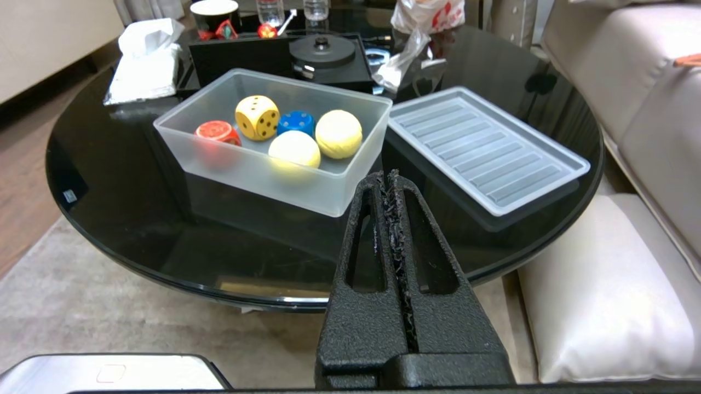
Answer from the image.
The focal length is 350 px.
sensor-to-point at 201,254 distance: 39 centimeters
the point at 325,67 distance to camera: 69 centimeters
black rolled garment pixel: Not in view
